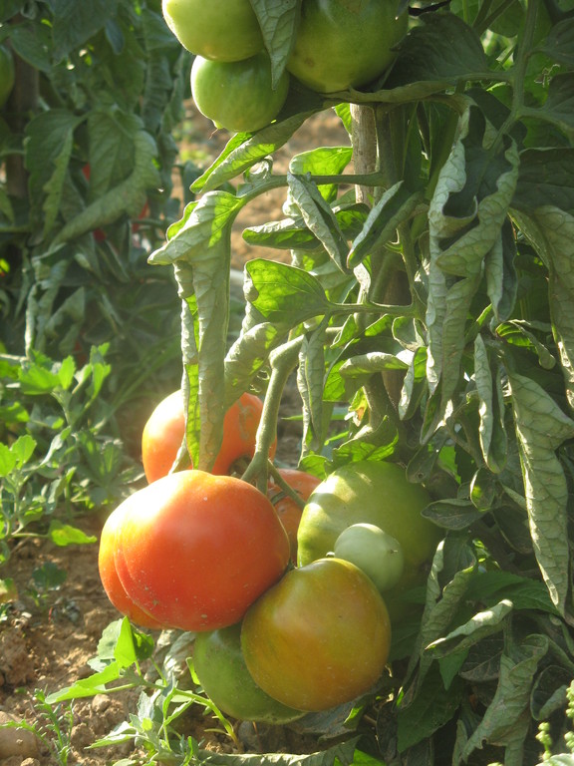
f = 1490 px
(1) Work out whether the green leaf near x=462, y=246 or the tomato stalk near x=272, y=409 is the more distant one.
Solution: tomato stalk
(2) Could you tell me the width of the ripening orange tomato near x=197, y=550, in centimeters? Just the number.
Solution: 7.7
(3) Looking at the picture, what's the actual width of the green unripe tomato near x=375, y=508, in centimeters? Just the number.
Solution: 6.4
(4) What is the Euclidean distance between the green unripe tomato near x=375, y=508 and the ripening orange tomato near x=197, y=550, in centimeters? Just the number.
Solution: 8.9
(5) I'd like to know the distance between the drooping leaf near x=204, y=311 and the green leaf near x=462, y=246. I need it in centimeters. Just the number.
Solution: 13.2
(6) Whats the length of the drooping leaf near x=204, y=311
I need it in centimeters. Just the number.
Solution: 11.8
